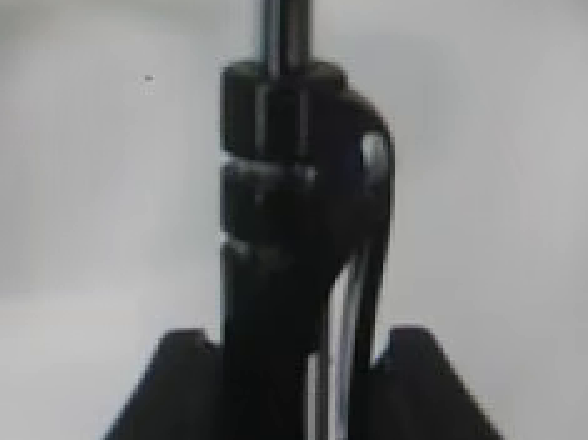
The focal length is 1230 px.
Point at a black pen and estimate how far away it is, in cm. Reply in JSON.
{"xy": [291, 233], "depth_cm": 10.6}
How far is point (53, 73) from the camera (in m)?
0.265
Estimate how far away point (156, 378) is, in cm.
10.3
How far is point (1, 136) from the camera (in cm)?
26.3
